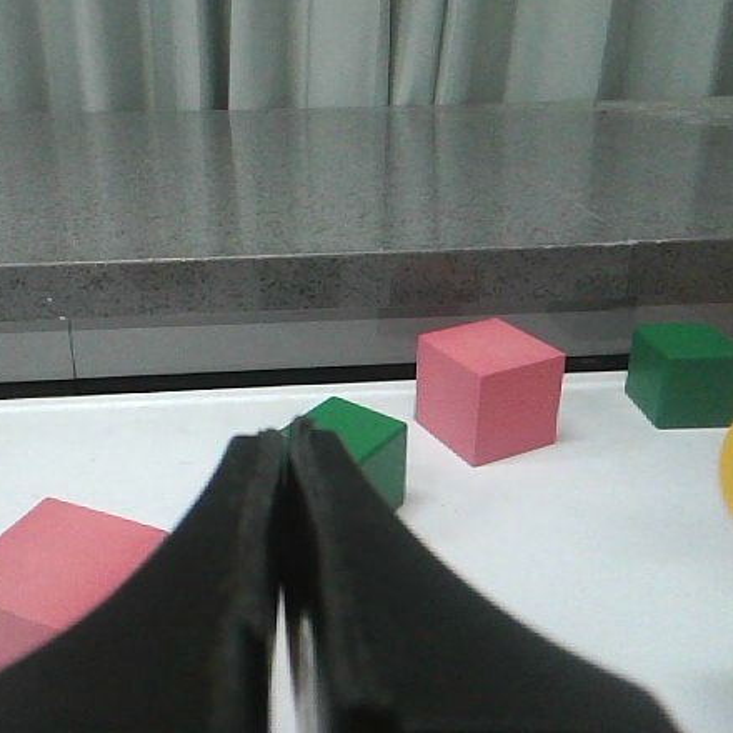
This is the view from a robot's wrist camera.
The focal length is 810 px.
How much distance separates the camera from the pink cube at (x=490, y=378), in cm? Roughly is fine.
45 centimetres

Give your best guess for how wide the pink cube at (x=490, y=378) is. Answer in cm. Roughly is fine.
8 centimetres

